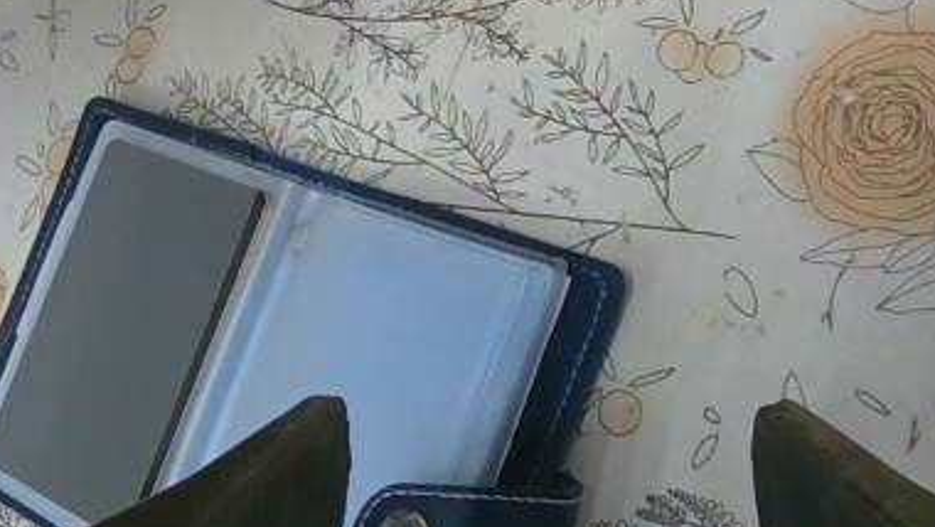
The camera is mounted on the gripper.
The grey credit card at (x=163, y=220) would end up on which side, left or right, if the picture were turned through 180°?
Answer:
Right
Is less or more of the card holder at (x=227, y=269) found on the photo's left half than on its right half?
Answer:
More
